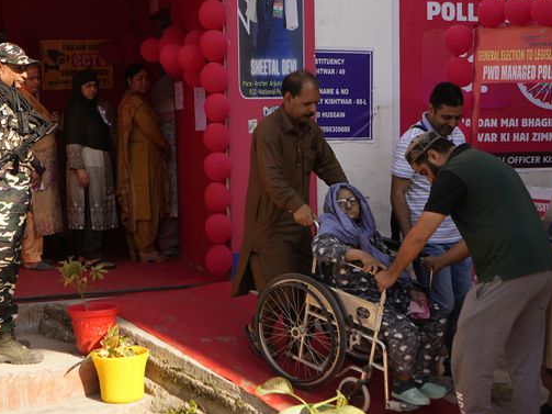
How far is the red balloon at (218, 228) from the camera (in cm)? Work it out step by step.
Endpoints: (218, 213), (218, 244)
Actual size: about 23.4 cm
Apparent size = 244 - 213 = 31 px
Focal length: about 800 px
Depth = focal length * actual size / apparent size = 800 * 23.4 / 31 = 603.9 cm
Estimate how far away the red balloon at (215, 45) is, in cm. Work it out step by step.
Endpoints: (213, 29), (213, 61)
Actual size: about 23.8 cm
Apparent size = 61 - 29 = 32 px
Depth = focal length * actual size / apparent size = 800 * 23.8 / 32 = 595.0 cm
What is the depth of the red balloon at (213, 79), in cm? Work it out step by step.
Endpoints: (213, 62), (213, 93)
Actual size: about 23.4 cm
Apparent size = 93 - 62 = 31 px
Depth = focal length * actual size / apparent size = 800 * 23.4 / 31 = 603.9 cm
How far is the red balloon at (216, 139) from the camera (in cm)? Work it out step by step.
Endpoints: (216, 122), (216, 151)
Actual size: about 22.1 cm
Apparent size = 151 - 122 = 29 px
Depth = focal length * actual size / apparent size = 800 * 22.1 / 29 = 609.7 cm
